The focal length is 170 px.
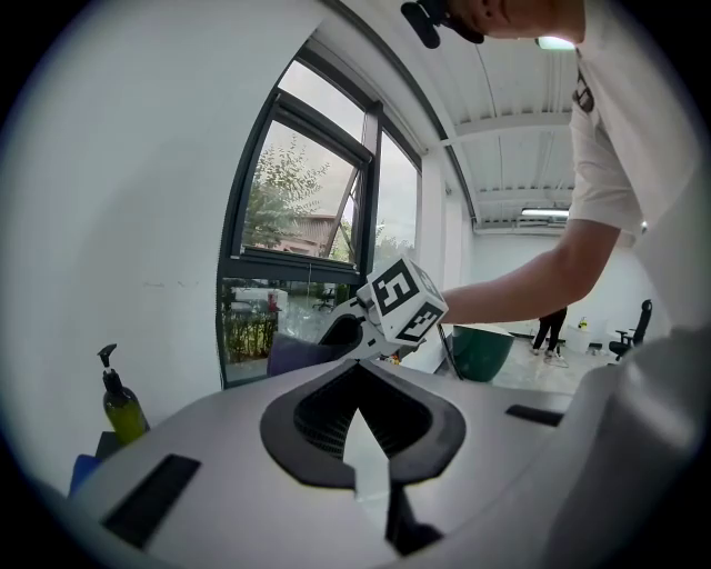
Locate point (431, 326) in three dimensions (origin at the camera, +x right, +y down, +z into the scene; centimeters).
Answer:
(8.8, 5.3, 18.5)

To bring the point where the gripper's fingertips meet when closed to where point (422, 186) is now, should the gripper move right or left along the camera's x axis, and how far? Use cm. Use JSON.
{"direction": "right", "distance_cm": 69.6}

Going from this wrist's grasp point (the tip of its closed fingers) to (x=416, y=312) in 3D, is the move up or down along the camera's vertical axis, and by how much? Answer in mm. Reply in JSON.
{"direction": "up", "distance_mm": 23}

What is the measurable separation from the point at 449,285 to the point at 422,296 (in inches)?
100.72

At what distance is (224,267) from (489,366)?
8.181 ft

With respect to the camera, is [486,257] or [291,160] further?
[486,257]

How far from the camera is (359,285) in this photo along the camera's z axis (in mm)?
1030

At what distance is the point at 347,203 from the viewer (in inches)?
38.60

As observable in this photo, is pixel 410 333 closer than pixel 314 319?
Yes

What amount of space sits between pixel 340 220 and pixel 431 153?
5.064 feet

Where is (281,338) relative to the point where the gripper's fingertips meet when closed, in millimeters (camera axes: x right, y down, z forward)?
(-112, 25, 103)

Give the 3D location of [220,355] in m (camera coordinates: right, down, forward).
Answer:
(-0.496, 0.267, 0.481)

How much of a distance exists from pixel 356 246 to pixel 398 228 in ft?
2.678

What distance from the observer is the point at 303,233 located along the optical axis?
801mm

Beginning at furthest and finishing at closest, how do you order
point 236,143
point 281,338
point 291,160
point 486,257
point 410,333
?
point 486,257, point 291,160, point 236,143, point 281,338, point 410,333

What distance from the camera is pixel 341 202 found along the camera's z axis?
95.3 cm

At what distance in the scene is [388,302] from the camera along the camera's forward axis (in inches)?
7.14

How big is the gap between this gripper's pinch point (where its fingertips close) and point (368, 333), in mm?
107

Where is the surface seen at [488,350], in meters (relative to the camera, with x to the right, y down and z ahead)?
(1.474, 0.776, 1.519)

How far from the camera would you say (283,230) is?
72.4 centimetres

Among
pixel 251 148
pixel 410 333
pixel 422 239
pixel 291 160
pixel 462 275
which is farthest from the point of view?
pixel 462 275

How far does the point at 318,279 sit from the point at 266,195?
18.17 inches

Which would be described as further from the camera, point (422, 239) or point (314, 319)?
point (422, 239)

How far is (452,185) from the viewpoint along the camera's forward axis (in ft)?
7.027

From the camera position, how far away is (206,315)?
286mm

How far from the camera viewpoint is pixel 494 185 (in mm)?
2291

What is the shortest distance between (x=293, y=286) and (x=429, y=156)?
1967 millimetres
